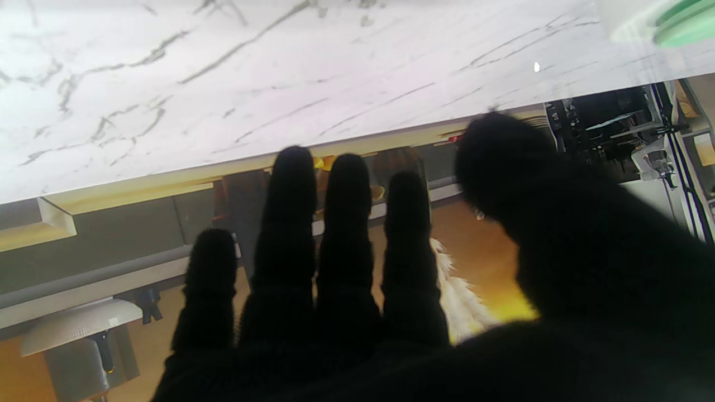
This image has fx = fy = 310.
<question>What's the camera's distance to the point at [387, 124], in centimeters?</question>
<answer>34.1cm</answer>
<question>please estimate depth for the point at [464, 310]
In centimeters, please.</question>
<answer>68.9cm</answer>
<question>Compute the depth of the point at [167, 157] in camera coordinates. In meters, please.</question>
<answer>0.278m</answer>
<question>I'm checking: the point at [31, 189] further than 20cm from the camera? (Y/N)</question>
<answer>Y</answer>
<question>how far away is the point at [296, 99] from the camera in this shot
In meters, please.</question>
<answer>0.223m</answer>
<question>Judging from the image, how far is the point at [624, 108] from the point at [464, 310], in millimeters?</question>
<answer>2572mm</answer>
